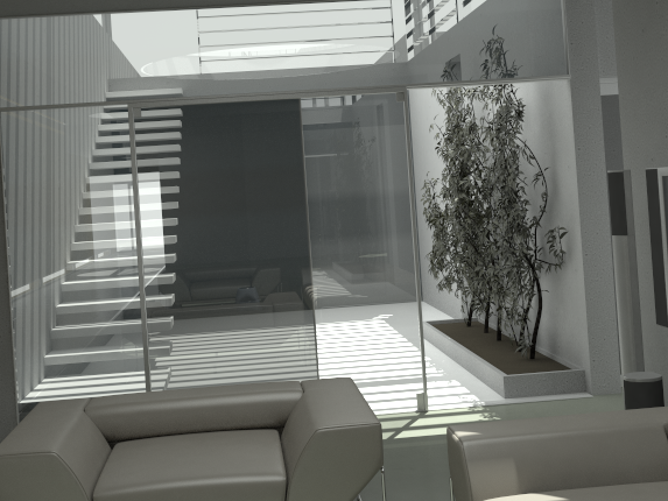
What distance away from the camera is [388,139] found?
6.66 meters

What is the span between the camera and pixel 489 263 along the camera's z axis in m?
8.65

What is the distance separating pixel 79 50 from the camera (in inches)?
255

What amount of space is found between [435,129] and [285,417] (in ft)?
23.4

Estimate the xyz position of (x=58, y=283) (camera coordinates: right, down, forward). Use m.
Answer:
(-1.74, 0.21, 6.55)

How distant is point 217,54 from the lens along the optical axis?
657cm

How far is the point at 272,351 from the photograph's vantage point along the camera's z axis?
666cm

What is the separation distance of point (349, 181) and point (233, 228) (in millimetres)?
802

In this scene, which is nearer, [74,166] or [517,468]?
[517,468]

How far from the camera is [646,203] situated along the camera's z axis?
18.8ft

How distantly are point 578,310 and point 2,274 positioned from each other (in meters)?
3.78

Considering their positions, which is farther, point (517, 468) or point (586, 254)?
point (586, 254)

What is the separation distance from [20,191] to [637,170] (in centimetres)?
375

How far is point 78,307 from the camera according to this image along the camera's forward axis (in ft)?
21.6

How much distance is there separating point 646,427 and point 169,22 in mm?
4121

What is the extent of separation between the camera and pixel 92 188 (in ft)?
21.5

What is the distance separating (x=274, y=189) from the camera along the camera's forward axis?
21.7 feet

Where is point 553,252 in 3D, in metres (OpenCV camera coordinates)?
(1.58, 0.01, 7.50)

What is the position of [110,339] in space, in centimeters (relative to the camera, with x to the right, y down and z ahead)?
(-142, 56, 660)

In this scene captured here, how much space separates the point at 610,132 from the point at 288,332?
2577 mm
